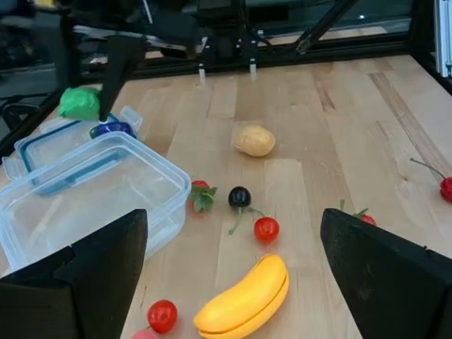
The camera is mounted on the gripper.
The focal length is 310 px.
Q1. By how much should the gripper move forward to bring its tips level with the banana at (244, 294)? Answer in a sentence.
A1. Measured along the approach axis, the fingertips are short of the banana at (244, 294) by 9.4 cm.

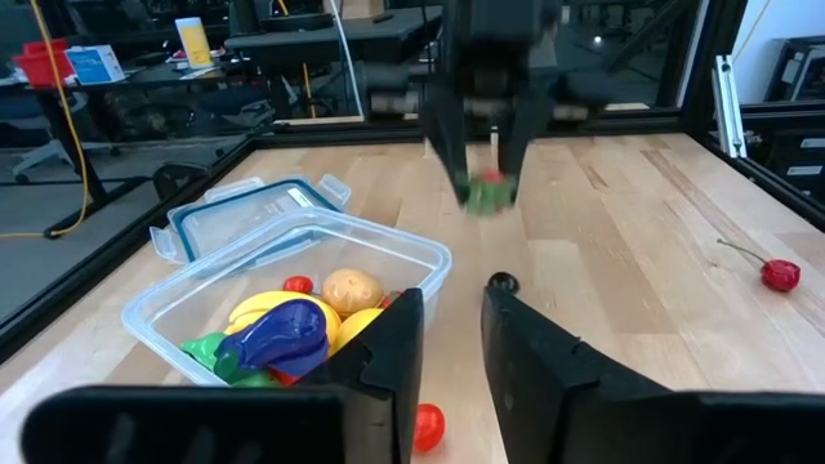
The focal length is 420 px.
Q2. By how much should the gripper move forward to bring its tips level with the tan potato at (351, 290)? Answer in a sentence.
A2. Measured along the approach axis, the fingertips are short of the tan potato at (351, 290) by 19.0 cm.

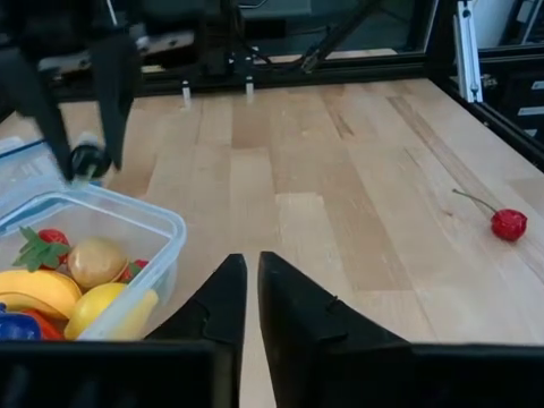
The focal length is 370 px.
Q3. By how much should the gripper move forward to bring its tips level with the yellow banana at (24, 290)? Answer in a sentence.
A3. Measured along the approach axis, the fingertips are short of the yellow banana at (24, 290) by 12.5 cm.

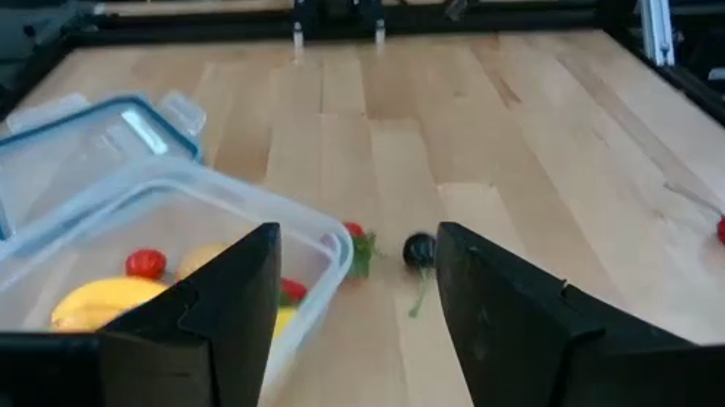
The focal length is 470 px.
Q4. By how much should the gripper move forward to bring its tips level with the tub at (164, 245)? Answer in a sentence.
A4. Measured along the approach axis, the fingertips are short of the tub at (164, 245) by 19.6 cm.

